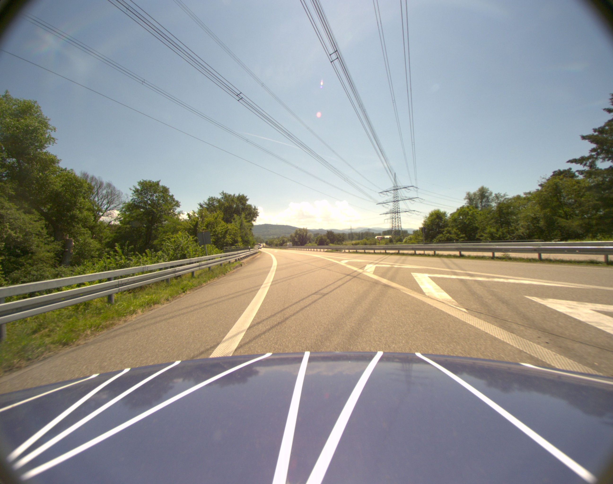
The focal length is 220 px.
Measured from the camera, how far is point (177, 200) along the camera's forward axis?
42.7 meters

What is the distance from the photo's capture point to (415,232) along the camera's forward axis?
6279 cm

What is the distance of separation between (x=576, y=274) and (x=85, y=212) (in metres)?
51.8

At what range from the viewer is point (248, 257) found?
24325 mm

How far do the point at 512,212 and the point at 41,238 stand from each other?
78.0 meters

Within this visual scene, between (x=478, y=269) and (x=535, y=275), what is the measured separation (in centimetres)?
200

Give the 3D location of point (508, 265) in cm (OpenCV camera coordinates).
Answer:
(933, 99, 1002)

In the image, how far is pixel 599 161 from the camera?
25730 millimetres

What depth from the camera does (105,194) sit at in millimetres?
47149

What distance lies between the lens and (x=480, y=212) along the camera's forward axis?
49.9 meters

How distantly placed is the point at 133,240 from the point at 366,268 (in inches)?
1722

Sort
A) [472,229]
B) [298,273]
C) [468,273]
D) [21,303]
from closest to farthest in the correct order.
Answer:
[21,303]
[468,273]
[298,273]
[472,229]

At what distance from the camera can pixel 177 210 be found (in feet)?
148

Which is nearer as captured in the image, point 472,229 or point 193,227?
point 193,227

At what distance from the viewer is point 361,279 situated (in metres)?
8.72

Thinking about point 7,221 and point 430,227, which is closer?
point 7,221

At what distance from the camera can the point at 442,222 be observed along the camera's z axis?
5355 cm

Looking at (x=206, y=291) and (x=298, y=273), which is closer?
(x=206, y=291)

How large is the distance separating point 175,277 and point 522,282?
37.7 ft

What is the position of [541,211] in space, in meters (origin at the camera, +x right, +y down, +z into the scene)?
(39.09, -5.51, 35.93)

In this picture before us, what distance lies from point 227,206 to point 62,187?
2540cm

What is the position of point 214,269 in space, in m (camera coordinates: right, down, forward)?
(-5.50, 1.45, 12.65)

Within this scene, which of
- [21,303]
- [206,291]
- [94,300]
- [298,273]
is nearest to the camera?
[21,303]
